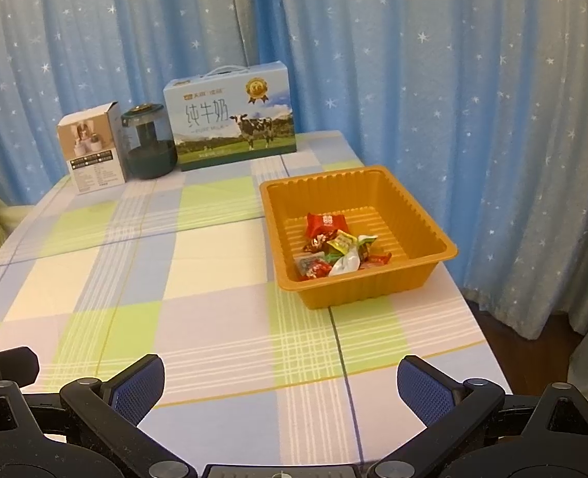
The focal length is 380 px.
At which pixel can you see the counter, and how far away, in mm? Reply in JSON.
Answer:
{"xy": [205, 302], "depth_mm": 493}

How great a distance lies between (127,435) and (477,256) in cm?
138.9

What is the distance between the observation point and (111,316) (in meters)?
0.481

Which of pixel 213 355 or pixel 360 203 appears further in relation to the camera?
pixel 360 203

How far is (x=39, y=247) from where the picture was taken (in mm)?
651

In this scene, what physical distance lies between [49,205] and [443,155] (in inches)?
40.99

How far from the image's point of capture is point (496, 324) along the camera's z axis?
132.1 centimetres

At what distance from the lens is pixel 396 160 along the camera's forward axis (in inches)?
42.05

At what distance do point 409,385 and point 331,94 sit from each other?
0.983m

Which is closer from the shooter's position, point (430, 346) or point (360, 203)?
point (430, 346)

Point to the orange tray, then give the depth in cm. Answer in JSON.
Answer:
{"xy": [417, 214], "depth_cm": 51.0}

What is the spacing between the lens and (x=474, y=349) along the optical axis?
384 mm

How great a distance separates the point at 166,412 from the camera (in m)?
0.355

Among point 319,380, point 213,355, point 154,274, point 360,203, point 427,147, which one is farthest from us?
point 427,147

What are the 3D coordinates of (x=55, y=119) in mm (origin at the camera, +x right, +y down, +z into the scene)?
(-822, -433, 1122)

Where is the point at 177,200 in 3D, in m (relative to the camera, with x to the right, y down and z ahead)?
(-0.229, -0.077, 0.738)

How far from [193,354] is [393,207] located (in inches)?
14.11

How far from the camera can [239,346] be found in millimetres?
426

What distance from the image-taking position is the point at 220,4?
2.682 ft
